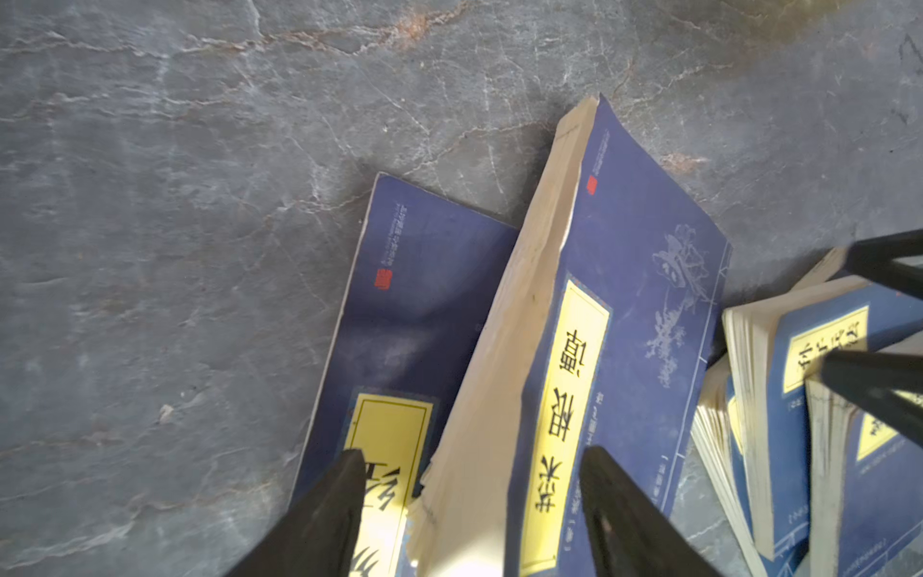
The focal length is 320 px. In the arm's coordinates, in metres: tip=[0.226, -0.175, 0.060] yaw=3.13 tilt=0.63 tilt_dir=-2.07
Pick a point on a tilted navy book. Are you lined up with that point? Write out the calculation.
Tilted navy book: at (640, 300)
Going straight down, the gripper lands at: (443, 441)
Offset right in the picture ≈ 0.096 m
Offset up in the picture ≈ 0.048 m
Picture right, in the arm's axes = (cos(yaw), sin(yaw)) = (cos(3.13), sin(3.13)) = (-1.000, 0.012)
Picture up, in the arm's axes = (-sin(yaw), cos(yaw)) = (-0.012, -1.000)
Move = offset right * picture right + offset up * picture up = 0.096 * (-1.000, 0.012) + 0.048 * (-0.012, -1.000) = (-0.097, -0.047) m
New position = tip + move = (0.226, -0.175) + (-0.097, -0.047) = (0.129, -0.222) m
Distance to move = sqrt((-0.097)^2 + (-0.047)^2) = 0.108 m
Lined up (within 0.02 m)? 0.108 >= 0.02, so no
